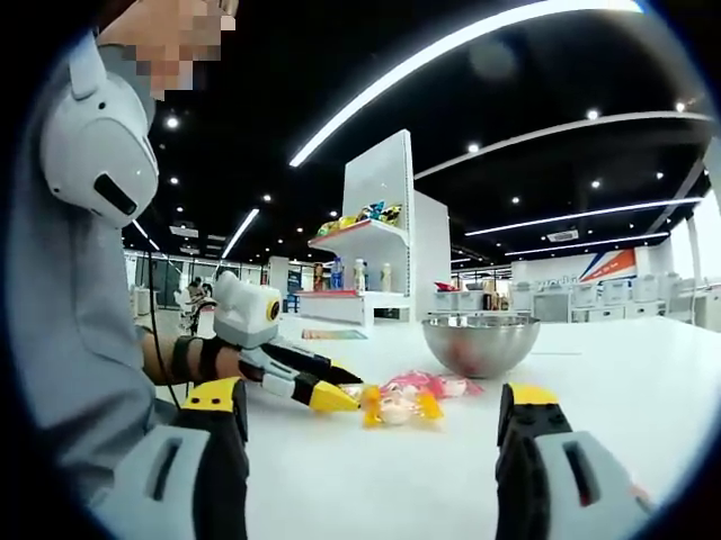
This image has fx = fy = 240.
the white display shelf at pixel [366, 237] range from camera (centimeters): 140
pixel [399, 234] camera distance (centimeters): 133
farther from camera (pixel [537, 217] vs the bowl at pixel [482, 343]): pixel [537, 217]
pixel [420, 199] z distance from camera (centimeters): 349
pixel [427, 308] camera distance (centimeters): 321
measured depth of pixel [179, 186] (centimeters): 332
